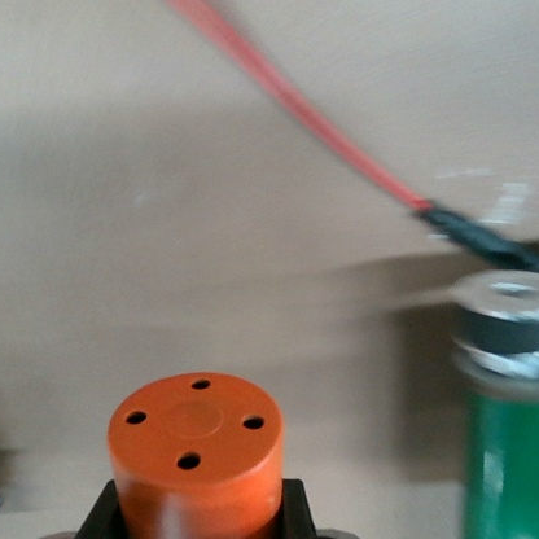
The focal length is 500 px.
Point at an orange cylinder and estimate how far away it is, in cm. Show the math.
Location: (194, 437)
Endpoints: (119, 497), (280, 497)
Apparent size = 280 − 119 = 161 px
Physical size ≈ 4.1 cm
Depth = focal length × physical size / apparent size = 500 × 4.1 / 161 = 12.7 cm
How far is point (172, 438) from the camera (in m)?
0.125
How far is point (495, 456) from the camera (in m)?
0.147
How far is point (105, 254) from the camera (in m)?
0.198
